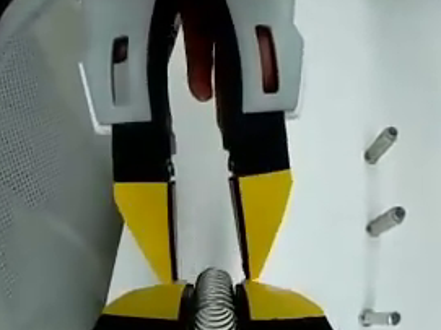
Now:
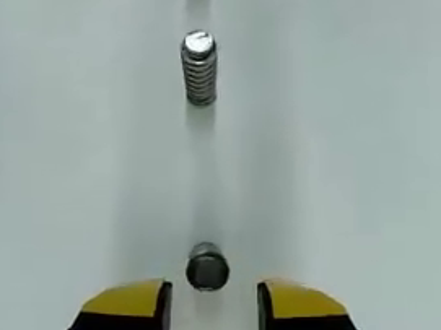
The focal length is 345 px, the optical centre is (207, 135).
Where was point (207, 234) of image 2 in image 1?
[369, 307]
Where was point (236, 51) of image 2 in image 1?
[390, 205]
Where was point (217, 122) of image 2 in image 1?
[379, 247]
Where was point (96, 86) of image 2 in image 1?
[314, 218]
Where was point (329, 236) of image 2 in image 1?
[425, 310]
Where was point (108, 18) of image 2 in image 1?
[318, 172]
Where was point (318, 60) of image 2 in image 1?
[428, 213]
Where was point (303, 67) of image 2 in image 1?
[421, 217]
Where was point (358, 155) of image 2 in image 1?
out of view
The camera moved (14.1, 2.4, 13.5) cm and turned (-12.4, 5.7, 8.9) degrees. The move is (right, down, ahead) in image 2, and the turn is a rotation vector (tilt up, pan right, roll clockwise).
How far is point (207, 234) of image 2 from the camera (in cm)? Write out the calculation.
Same point in image 1: (369, 307)
Lens distortion: too large to triangulate
Depth: about 17.2 cm
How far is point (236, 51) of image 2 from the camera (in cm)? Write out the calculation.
Same point in image 1: (390, 205)
Lens distortion: too large to triangulate
Depth: about 19.9 cm
